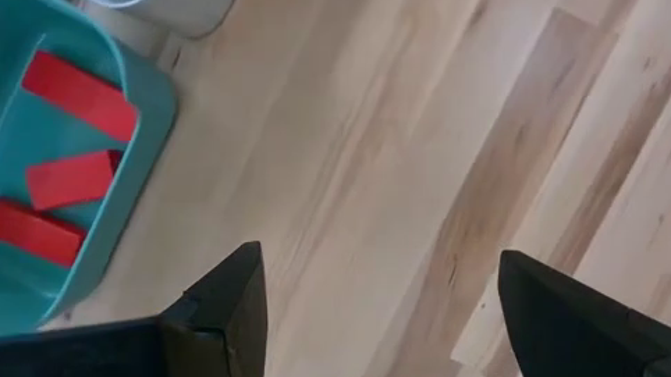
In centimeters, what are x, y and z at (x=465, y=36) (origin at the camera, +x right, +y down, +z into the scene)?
(8.2, -9.5, 27.8)

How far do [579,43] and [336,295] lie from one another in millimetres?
221

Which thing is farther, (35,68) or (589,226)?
(35,68)

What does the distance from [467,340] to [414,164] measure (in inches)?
4.62

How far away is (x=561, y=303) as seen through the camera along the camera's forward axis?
7.4 centimetres

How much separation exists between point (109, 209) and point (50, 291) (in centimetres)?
10.5

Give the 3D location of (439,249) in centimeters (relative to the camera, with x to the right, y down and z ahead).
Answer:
(6.7, 3.9, 28.3)

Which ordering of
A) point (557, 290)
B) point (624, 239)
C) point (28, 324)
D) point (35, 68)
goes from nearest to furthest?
point (557, 290)
point (624, 239)
point (28, 324)
point (35, 68)

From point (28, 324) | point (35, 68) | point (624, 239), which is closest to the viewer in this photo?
point (624, 239)

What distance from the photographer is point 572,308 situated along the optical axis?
0.071m

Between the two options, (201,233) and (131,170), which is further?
(201,233)

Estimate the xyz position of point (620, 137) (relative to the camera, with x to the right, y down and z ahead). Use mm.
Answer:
(174, -32, 260)

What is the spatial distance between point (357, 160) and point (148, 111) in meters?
0.126

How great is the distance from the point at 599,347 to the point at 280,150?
25.4 cm

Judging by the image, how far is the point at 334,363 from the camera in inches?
11.69

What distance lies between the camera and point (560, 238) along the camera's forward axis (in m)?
0.268

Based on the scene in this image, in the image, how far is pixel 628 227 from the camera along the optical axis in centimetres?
25.9

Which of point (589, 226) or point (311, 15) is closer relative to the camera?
point (589, 226)

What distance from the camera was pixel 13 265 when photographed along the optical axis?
1.110ft

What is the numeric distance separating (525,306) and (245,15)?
0.275m

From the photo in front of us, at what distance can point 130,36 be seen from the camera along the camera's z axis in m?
0.322

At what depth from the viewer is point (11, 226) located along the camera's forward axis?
32.2 cm

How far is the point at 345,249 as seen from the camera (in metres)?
0.294
